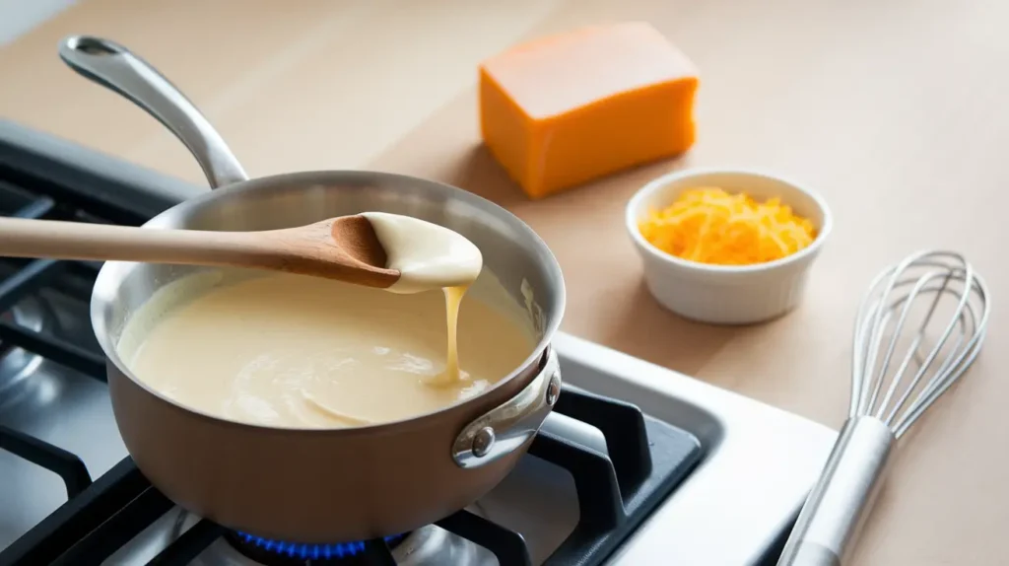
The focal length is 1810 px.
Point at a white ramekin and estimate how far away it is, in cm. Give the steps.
Location: (726, 279)
Edge pixels: (636, 246), (815, 257)
Size in pixels = sqrt((815 - 636)^2 + (257 - 246)^2) = 179 px
Physical size ≈ 8.4 cm
Distance = focal length * physical size / size in pixels = 1810 * 8.4 / 179 = 84.9 cm
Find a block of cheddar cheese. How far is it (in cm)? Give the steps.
Location: (586, 105)
Edge pixels: (481, 129), (696, 81)
Size in pixels = sqrt((696 - 481)^2 + (129 - 81)^2) = 220 px
Physical size ≈ 11.4 cm
Distance = focal length * physical size / size in pixels = 1810 * 11.4 / 220 = 93.8 cm
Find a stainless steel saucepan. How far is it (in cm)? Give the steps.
Location: (318, 460)
Edge pixels: (59, 48), (463, 505)
Size in pixels = sqrt((463 - 59)^2 + (505 - 48)^2) = 610 px
Physical size ≈ 21.5 cm
Distance = focal length * physical size / size in pixels = 1810 * 21.5 / 610 = 63.8 cm
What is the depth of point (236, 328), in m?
0.750
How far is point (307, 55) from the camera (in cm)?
104.9
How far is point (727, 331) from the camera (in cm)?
84.7
